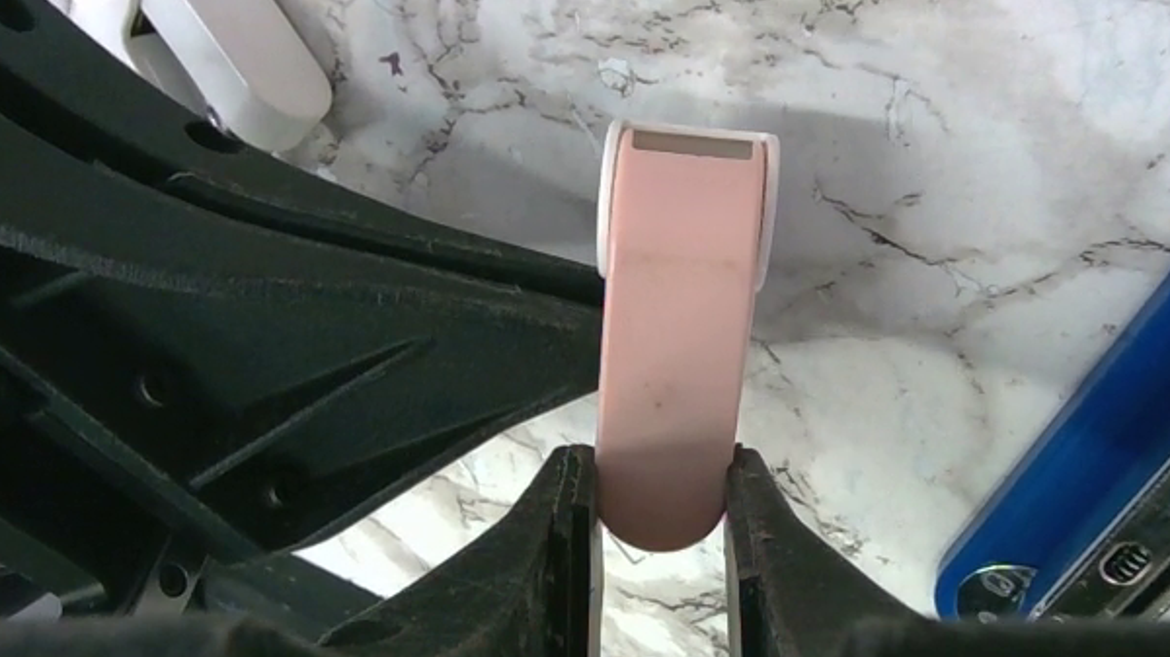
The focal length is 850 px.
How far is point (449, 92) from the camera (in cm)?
19.6
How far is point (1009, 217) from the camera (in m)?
0.15
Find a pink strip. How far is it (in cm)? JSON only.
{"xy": [689, 193], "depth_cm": 12.5}
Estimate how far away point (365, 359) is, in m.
0.15
